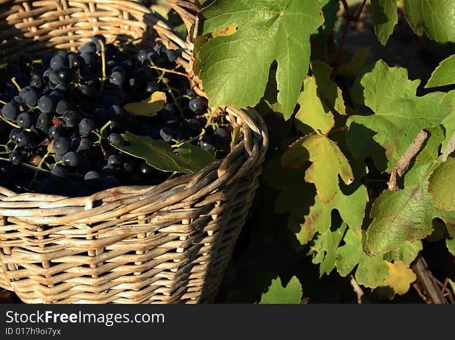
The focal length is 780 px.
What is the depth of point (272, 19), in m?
0.81
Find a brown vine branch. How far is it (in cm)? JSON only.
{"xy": [406, 160], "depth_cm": 82.7}
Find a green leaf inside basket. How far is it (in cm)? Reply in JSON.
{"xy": [166, 153], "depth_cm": 78.0}
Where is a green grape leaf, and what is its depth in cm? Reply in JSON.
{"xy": [390, 114], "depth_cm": 87.1}
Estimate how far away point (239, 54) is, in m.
0.81
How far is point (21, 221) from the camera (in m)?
0.74
